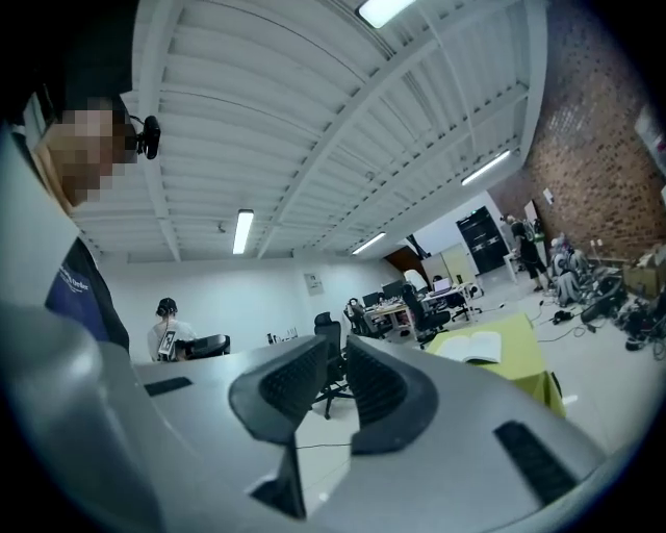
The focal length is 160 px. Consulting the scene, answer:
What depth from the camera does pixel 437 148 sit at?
6.061 feet

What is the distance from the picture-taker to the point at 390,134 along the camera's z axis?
1.655 meters

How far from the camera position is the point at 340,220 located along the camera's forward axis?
138.01 inches

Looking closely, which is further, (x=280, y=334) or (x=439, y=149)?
(x=280, y=334)

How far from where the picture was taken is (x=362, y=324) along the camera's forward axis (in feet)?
9.558

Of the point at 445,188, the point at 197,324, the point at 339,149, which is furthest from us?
the point at 445,188

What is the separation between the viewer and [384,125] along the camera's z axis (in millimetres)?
1511

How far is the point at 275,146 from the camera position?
4.811 feet

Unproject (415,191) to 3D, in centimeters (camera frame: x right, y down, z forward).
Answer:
(179.2, -155.3, 308.5)

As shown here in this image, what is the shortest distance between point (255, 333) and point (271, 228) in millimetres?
2145

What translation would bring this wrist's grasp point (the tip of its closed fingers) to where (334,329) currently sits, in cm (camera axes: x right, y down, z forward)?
(0.7, 81.0, 179.2)

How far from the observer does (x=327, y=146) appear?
1451 mm

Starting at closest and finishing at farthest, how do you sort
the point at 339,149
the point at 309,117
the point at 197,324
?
the point at 309,117 < the point at 339,149 < the point at 197,324

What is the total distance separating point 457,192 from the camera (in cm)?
313.5

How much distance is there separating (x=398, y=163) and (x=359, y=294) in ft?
12.024

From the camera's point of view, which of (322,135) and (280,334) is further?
(280,334)

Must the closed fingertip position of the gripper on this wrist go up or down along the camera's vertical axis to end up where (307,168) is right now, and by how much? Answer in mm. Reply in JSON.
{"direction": "up", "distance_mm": 1181}

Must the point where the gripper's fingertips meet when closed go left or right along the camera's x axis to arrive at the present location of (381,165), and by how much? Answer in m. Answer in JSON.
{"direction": "right", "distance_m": 0.735}

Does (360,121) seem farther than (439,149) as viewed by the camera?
No

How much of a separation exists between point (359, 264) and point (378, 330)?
9.211 feet

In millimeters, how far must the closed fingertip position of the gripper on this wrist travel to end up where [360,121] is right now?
2113

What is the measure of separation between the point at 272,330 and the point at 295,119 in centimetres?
356.7

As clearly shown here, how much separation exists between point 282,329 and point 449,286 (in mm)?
3497

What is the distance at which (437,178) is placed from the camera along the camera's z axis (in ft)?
9.102

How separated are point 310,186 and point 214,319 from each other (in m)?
3.032

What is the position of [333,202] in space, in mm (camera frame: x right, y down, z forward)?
(-19, -1086, 2800)

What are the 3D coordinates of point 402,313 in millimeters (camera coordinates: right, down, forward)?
(1933, 1503, 4173)
